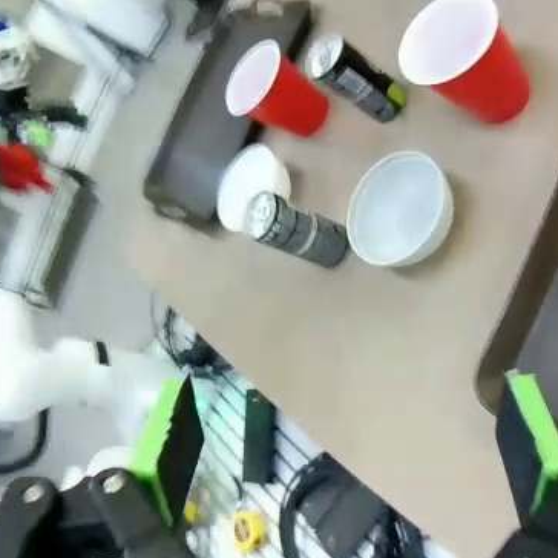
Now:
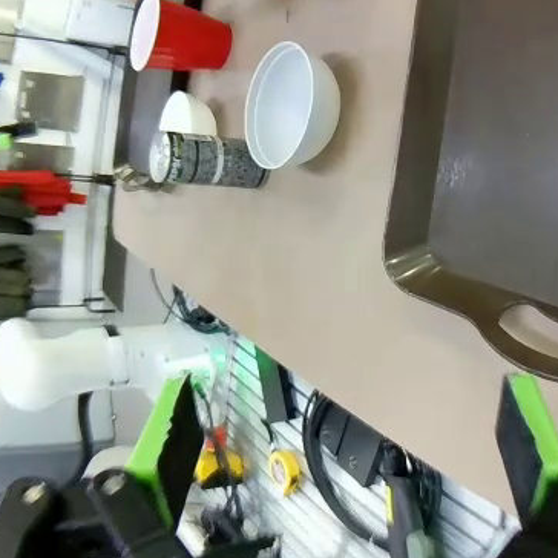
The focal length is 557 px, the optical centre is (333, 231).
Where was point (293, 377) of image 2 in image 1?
[282, 446]
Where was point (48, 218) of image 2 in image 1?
[12, 196]
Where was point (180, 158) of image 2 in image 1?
[280, 224]
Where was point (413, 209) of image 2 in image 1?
[510, 341]
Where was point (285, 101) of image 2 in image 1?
[389, 201]
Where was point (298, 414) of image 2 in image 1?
[277, 481]
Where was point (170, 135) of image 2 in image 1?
[276, 199]
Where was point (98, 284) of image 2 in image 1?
[40, 276]
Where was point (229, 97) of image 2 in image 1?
[310, 168]
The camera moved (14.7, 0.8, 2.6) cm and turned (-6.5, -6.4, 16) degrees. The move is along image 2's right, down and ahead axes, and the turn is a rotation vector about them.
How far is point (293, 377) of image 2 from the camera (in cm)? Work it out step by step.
Same point in image 1: (282, 446)
Lens distortion: too large to triangulate
Depth by eye ≈ 80.3 cm
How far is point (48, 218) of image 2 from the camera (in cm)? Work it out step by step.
Same point in image 1: (12, 196)
Lens distortion: too large to triangulate
Depth by eye ≈ 370.9 cm
